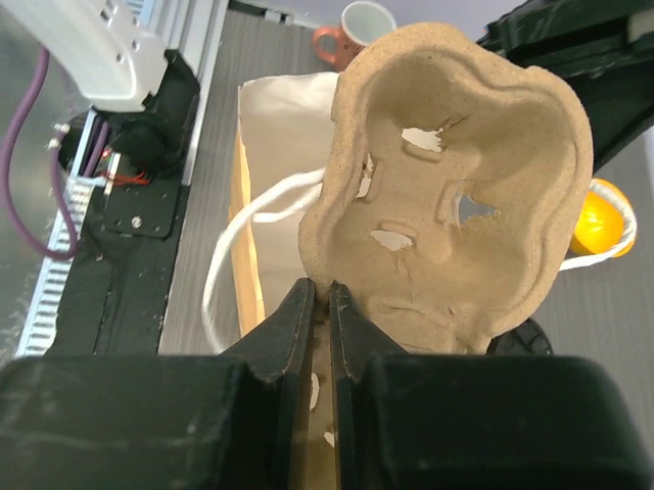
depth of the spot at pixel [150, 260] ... 44 centimeters.
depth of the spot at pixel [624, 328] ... 56 centimeters.
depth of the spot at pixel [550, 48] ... 15 centimeters.
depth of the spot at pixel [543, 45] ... 15 centimeters.
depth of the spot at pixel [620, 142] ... 16 centimeters.
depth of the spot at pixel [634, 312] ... 57 centimeters.
